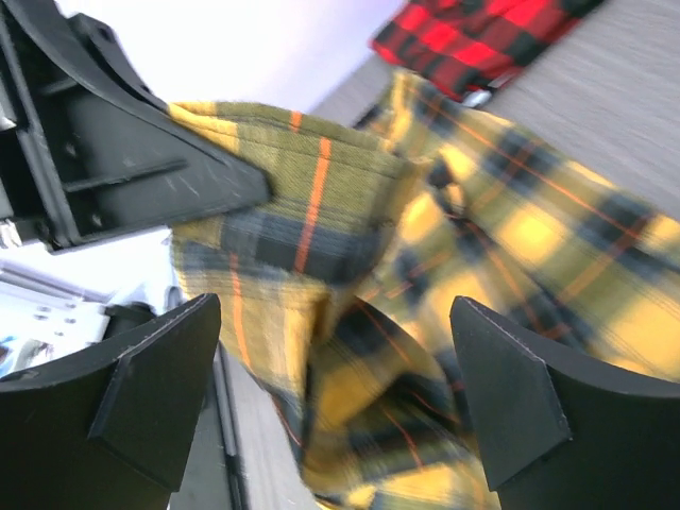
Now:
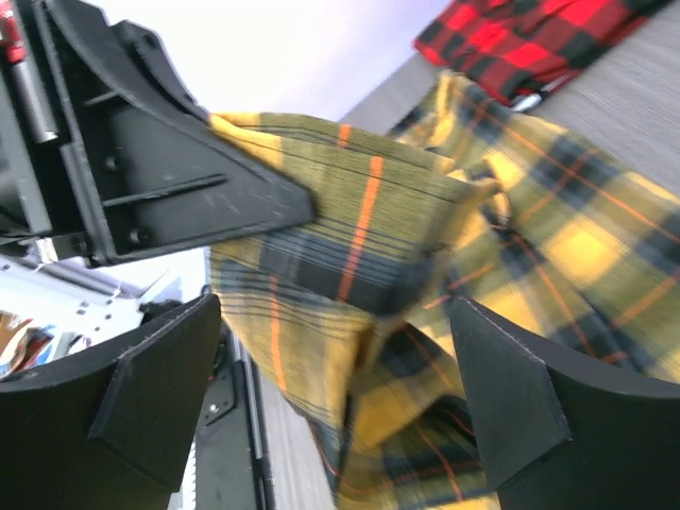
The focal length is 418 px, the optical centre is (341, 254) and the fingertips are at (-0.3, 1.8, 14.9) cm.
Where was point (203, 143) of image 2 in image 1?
[163, 130]
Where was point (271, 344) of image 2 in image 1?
[234, 320]
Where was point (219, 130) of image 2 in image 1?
[177, 117]
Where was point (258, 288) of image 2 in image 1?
[220, 267]
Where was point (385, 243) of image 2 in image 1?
[335, 218]
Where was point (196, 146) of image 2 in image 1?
[156, 132]
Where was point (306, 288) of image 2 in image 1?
[265, 264]
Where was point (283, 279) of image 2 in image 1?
[243, 257]
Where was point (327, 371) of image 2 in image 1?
[288, 341]
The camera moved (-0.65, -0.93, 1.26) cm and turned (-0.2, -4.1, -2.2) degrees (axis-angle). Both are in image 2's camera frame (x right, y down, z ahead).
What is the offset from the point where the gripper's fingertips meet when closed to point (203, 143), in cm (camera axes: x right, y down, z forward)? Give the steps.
Match in image 1: (163, 130)
Lens distortion: small, but the point shifts too little to triangulate reliably
Depth ≈ 15.4 cm
Right of the camera = (x - centre x) × depth / focal length = (203 - 341) × 15.4 / 418 = -5.1 cm
Down from the camera = (y - centre y) × depth / focal length = (143 - 254) × 15.4 / 418 = -4.1 cm
Offset = (right, down, depth) - fingertips = (-5.1, -4.1, 15.4) - (-0.3, 1.8, 14.9) = (-4.8, -5.9, 0.5) cm
Between the fingers? no
